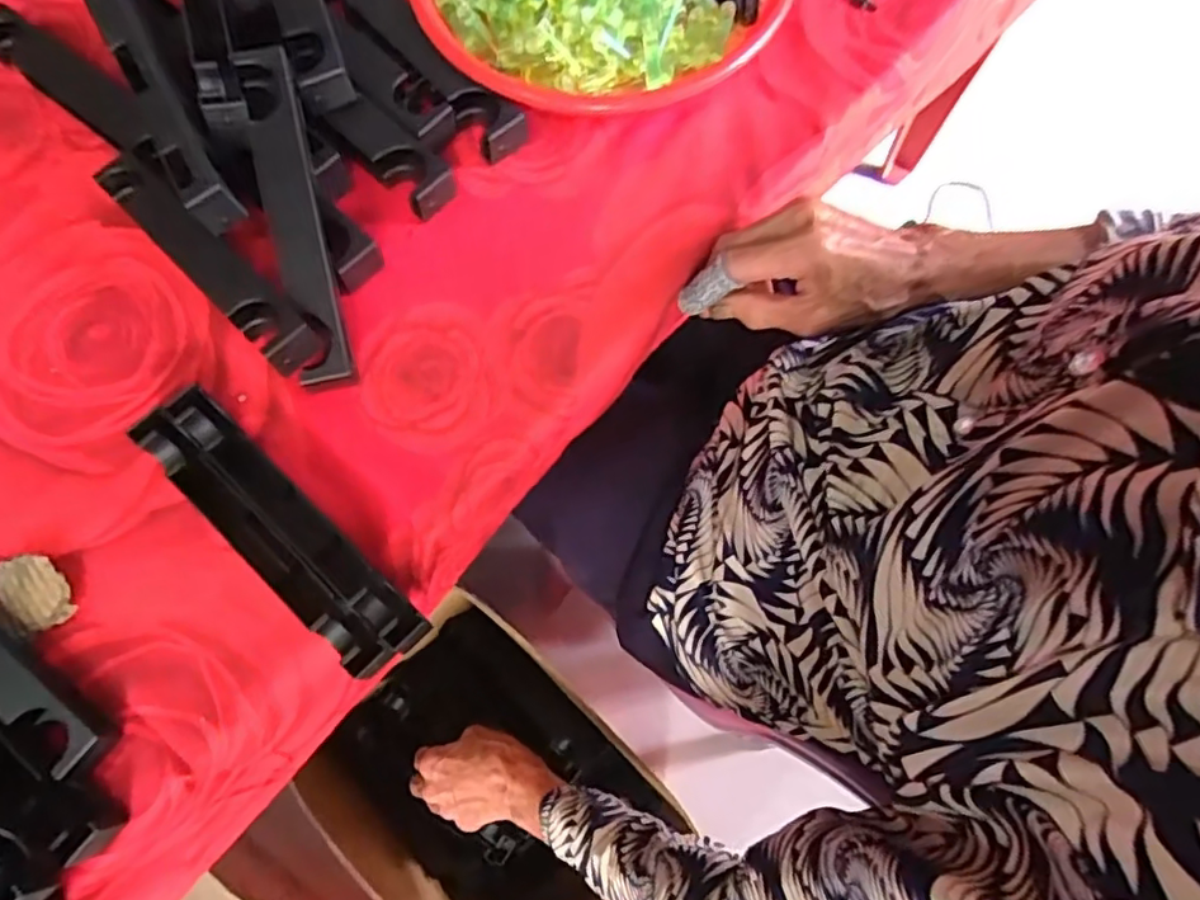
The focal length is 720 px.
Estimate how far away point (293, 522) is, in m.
0.400
